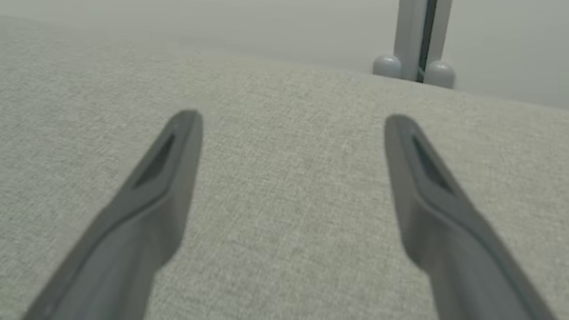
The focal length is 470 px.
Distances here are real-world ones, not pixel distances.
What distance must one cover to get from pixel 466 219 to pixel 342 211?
0.141m

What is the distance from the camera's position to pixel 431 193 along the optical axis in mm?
84

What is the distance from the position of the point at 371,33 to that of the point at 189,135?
1.797ft

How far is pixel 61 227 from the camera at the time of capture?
0.704ft

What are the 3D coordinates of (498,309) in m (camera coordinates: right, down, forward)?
(0.030, 0.021, 0.066)

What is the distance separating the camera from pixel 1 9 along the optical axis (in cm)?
88.0

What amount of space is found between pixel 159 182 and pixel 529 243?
0.178 meters

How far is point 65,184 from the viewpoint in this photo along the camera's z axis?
0.777 ft

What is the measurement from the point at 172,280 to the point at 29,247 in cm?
6.8

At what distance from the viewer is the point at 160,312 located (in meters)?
0.182

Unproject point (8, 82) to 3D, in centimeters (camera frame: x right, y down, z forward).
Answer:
(-19.6, -5.5, 32.7)

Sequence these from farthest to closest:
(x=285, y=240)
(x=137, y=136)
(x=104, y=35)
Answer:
(x=104, y=35), (x=137, y=136), (x=285, y=240)

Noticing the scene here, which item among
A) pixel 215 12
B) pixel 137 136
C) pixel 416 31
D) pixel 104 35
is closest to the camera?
pixel 137 136

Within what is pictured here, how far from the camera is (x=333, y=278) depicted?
0.625 feet

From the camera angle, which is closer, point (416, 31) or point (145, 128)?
point (145, 128)

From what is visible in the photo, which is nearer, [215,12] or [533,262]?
[533,262]

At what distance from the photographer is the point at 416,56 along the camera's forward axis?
0.602 metres

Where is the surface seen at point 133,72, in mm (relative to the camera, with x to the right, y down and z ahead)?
(-112, -65, 341)

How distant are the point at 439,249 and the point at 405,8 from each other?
0.542 meters

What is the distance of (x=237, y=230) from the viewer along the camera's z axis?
0.211 m

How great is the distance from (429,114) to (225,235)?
0.516ft

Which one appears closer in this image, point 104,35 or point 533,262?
point 533,262

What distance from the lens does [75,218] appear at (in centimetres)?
21.9
